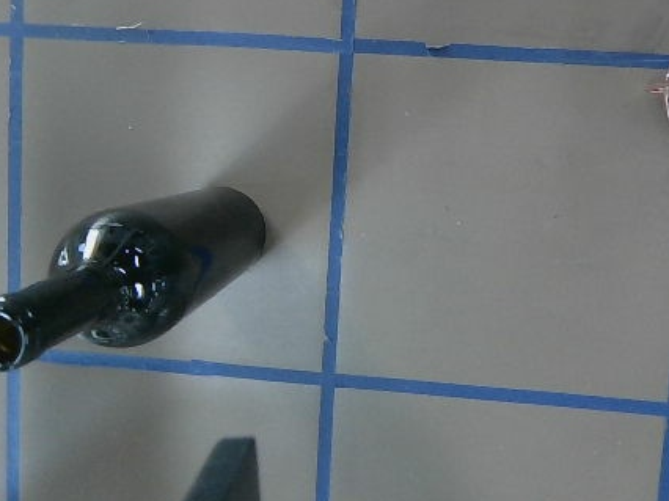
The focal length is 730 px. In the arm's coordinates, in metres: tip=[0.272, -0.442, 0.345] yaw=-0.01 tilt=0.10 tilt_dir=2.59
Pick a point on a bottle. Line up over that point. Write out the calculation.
Bottle: pixel (132, 267)
Going straight down, the gripper lands at: (485, 243)
Offset right in the image ≈ -0.169 m
Offset up in the image ≈ 0.011 m (measured parallel to the ground, though from here the point appears below the landing spot)
Image right, in the arm's axes = (cos(yaw), sin(yaw)) = (cos(-0.01), sin(-0.01)) = (1.000, -0.010)
Image up, in the arm's axes = (-sin(yaw), cos(yaw)) = (0.010, 1.000)
Move = offset right * image right + offset up * image up = -0.169 * (1.000, -0.010) + 0.011 * (0.010, 1.000) = (-0.169, 0.013) m
Goal = tip + move = (0.272, -0.442) + (-0.169, 0.013) = (0.103, -0.429) m
Length of the move = sqrt((-0.169)^2 + 0.013^2) = 0.169 m
Lined up already (within 0.02 m)? 0.169 >= 0.02, so no
